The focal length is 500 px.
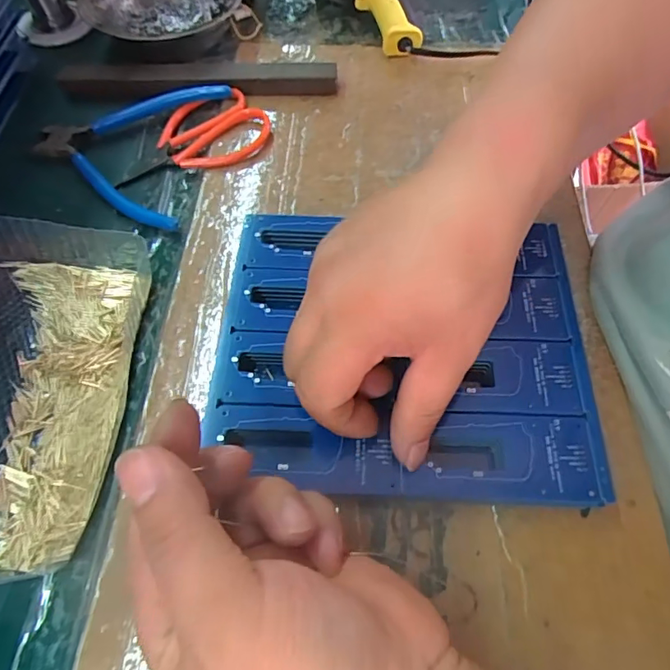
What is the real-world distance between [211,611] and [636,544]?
0.20 meters

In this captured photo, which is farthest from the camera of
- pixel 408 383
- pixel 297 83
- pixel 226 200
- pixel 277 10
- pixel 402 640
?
pixel 277 10

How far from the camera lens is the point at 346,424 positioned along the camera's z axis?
221mm

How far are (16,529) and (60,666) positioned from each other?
0.06 metres

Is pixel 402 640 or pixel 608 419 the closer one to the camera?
pixel 402 640

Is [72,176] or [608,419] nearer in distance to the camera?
[608,419]

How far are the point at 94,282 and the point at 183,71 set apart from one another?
0.19 m

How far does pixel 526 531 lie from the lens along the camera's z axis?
0.24m

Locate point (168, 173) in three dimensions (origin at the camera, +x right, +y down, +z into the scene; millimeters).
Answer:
(-118, -116, 357)

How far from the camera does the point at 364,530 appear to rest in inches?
9.52

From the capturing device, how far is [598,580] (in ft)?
0.74

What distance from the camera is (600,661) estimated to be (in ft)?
0.70

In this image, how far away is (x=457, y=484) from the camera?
23.4 centimetres

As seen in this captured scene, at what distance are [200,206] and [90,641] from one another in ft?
0.80

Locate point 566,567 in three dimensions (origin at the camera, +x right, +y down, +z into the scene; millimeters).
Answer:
(106, 106, 230)

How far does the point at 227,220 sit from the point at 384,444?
0.18m

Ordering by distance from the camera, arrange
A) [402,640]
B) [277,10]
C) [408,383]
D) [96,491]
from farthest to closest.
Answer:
[277,10] > [96,491] > [408,383] > [402,640]

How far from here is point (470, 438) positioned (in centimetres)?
24.3

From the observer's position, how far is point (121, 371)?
28.2 cm

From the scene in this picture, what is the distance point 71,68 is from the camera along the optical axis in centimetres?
39.2

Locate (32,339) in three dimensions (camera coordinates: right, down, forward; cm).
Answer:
(-16.7, 0.2, 28.7)

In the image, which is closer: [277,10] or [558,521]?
[558,521]

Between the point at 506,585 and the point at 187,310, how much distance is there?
0.722 feet
